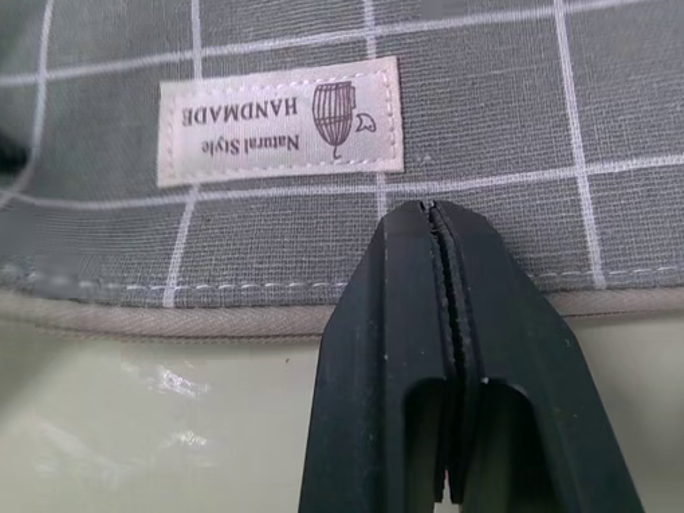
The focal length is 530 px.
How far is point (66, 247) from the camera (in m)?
0.106
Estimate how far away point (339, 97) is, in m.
0.109
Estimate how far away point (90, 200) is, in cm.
11.1
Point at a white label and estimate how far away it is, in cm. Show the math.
Pixel: (282, 120)
Opposite edges: (159, 130), (400, 113)
Size in the image = sqrt((400 - 159)**2 + (130 - 113)**2) = 242 px
Physical size ~ 5.2 cm
Depth = focal length * physical size / size in the image = 530 * 5.2 / 242 = 11.4 cm
